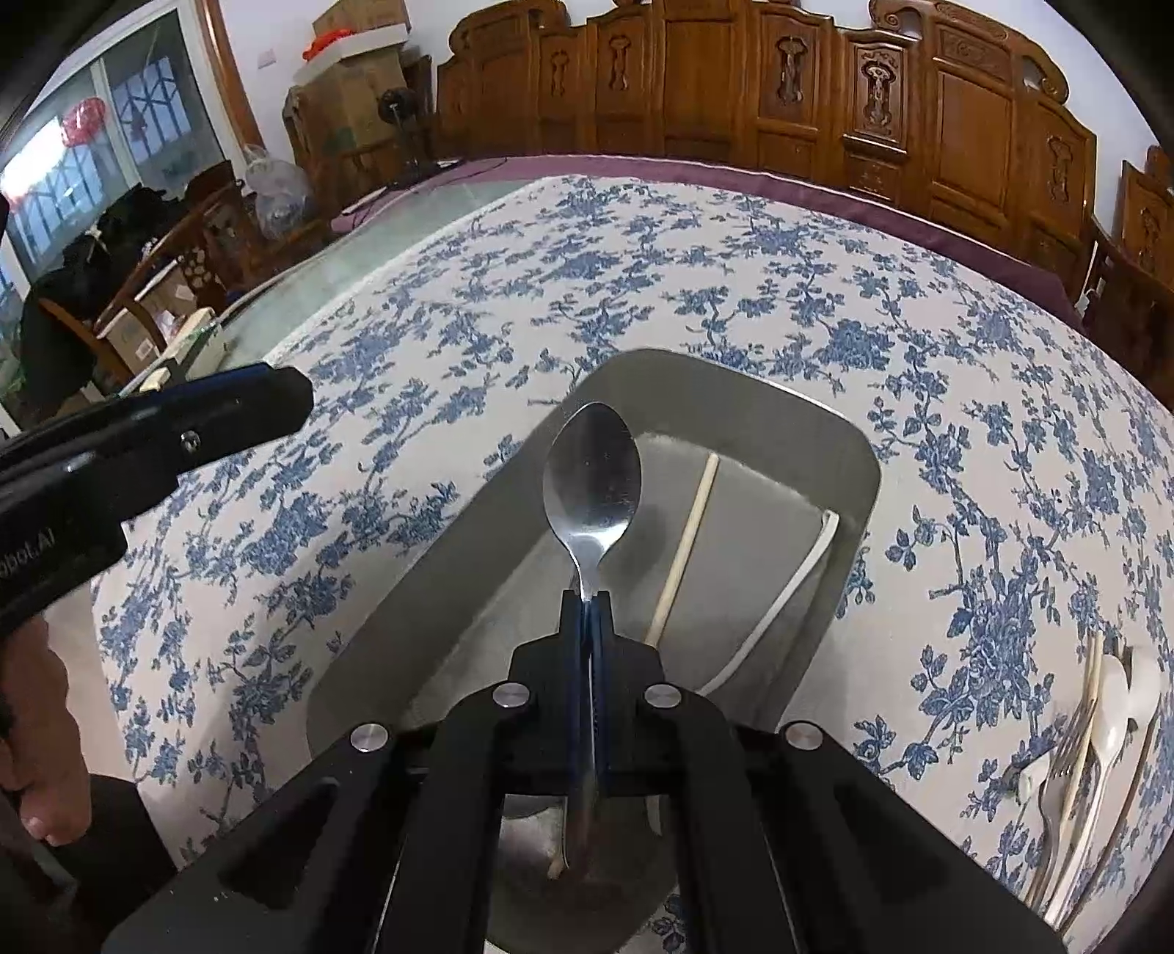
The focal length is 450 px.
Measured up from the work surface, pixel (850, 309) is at 0.0 inches.
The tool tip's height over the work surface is 1.9 inches.
